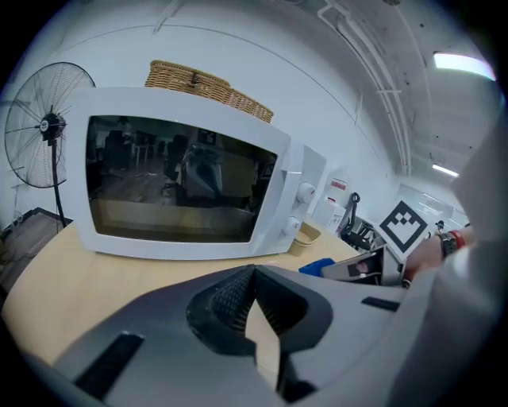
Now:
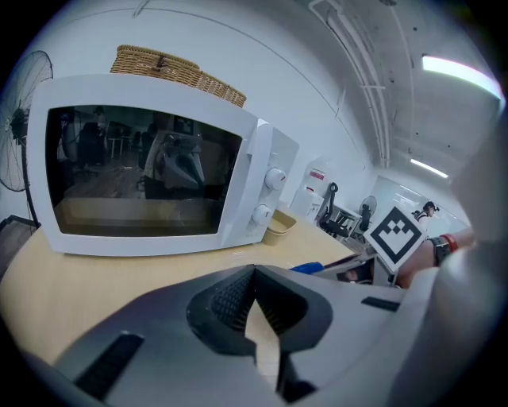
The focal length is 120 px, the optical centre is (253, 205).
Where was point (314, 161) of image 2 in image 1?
[335, 171]
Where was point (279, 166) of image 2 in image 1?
[308, 180]
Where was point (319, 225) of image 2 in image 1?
[340, 236]
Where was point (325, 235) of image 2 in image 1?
[347, 247]
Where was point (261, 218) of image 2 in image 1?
[290, 229]
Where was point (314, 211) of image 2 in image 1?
[336, 222]
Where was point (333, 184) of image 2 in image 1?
[355, 194]
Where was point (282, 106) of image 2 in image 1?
[302, 117]
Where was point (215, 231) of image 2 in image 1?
[247, 240]
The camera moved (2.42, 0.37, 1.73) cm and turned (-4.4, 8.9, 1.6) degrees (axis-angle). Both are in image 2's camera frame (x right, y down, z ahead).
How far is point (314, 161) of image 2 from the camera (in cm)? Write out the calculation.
In image 1: (335, 171)
Lens distortion: too large to triangulate
Depth ≈ 151.1 cm
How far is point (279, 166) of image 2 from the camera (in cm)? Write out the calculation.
In image 1: (308, 180)
Lens distortion: small
Without the rotation = (308, 180) rotated by (4.4, -8.9, -1.6) degrees = (287, 171)
Disparity in x = 287 - 279 = 8 px, too small to triangulate
Depth ≈ 21.5 cm
